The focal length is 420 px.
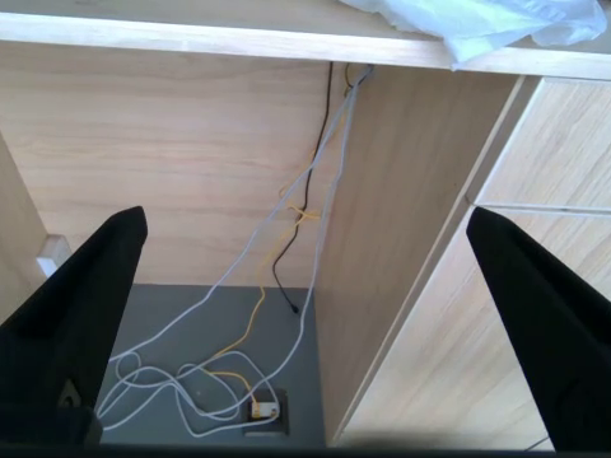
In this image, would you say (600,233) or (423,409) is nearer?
(600,233)

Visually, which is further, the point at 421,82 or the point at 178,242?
the point at 178,242

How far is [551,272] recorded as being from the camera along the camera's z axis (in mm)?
100

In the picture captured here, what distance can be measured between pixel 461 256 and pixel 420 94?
0.774ft

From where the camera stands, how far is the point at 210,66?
0.83 meters

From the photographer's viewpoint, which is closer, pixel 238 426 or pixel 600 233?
pixel 600 233

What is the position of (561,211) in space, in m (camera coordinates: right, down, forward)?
(0.225, -0.015, 0.385)

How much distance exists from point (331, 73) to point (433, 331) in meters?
0.54

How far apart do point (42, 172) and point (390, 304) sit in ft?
2.87

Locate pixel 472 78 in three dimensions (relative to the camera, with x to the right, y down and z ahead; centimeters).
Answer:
(17.2, -15.4, 44.8)

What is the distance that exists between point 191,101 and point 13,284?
0.60m

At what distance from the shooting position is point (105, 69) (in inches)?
32.48

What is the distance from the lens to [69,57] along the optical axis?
80.5cm

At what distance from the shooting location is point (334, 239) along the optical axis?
1.04m

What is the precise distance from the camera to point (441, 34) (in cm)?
23.4

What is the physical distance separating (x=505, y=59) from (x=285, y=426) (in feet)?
3.36

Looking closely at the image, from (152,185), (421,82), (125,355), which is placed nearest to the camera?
(421,82)

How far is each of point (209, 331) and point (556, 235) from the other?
1005 mm

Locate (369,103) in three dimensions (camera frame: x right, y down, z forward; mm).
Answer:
(119, -228, 790)

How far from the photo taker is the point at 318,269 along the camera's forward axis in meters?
1.25

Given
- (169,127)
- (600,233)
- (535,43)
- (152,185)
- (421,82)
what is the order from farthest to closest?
(152,185)
(169,127)
(421,82)
(600,233)
(535,43)

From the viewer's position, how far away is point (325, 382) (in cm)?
110.8

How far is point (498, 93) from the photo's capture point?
40.4 centimetres
